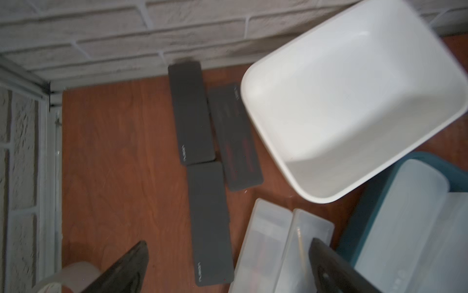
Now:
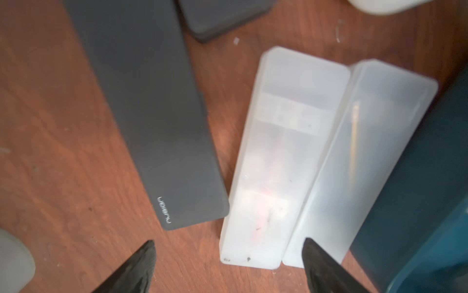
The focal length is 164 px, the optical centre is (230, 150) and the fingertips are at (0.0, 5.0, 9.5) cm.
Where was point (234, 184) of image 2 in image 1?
[238, 263]
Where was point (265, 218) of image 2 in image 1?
[254, 289]
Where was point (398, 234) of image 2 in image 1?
out of view
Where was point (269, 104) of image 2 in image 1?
[258, 222]
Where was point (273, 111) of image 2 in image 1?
[260, 226]
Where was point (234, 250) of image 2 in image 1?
out of view
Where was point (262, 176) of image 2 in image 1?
[253, 261]
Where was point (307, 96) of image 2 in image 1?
[275, 220]
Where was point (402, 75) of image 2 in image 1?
[317, 218]
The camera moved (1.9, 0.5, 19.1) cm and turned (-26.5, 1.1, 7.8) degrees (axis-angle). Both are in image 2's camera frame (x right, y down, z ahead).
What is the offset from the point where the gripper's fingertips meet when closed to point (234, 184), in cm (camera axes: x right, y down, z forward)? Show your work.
In image 1: (238, 263)
Lens distortion: small, but non-square pixels can throw off triangulation
Depth ≈ 16.6 cm
Right of the camera ≈ 0.4 cm
Down from the camera ≈ 3.2 cm
From the fingertips = (right, down, depth) − fingertips = (0.4, 3.2, 16.6) − (0.0, 5.0, 9.5) = (0.4, -1.8, 7.1) cm
Would closing now pinch that exact spot? no
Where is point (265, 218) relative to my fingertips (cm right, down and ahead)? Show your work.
In image 1: (254, 289)
Lens distortion: small, but non-square pixels can throw off triangulation
Depth ≈ 17.3 cm
Right of the camera ≈ 3.7 cm
Down from the camera ≈ 6.7 cm
From the fingertips = (right, down, depth) − fingertips = (3.7, 6.7, 17.3) − (0.0, 5.0, 9.5) = (3.7, 1.7, 7.8) cm
Would closing now pinch that exact spot? no
